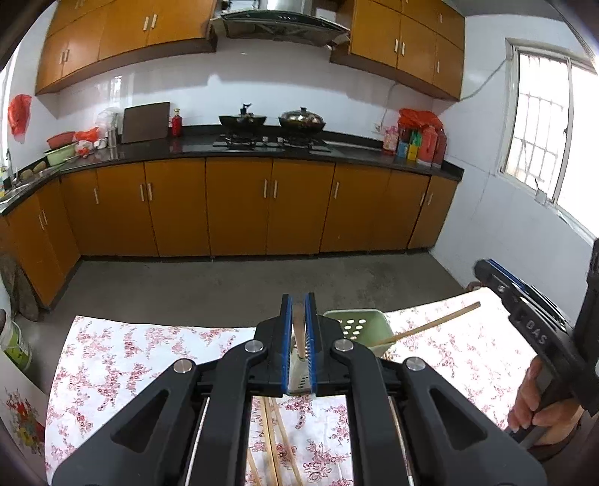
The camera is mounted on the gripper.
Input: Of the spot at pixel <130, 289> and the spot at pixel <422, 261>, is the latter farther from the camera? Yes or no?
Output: Yes
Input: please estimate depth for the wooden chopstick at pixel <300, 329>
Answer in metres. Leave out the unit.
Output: 0.12
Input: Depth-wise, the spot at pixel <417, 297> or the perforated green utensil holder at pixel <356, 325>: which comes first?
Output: perforated green utensil holder at pixel <356, 325>
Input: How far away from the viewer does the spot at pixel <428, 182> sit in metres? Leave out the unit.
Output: 1.52
